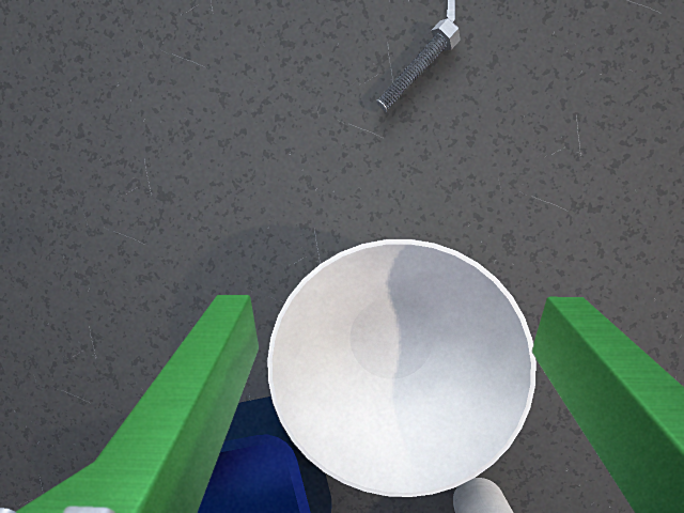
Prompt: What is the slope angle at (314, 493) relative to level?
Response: ~90 degrees

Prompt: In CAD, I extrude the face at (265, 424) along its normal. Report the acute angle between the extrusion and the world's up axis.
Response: ~90 degrees

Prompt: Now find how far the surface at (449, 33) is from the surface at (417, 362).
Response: ~25.9 centimeters

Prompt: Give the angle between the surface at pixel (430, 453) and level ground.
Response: ~70 degrees

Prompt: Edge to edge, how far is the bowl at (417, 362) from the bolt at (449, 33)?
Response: ~11.1 centimeters

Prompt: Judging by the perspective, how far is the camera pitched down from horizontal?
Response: ~84 degrees

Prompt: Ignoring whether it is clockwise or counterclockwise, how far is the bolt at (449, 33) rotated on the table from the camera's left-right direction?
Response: ~47 degrees

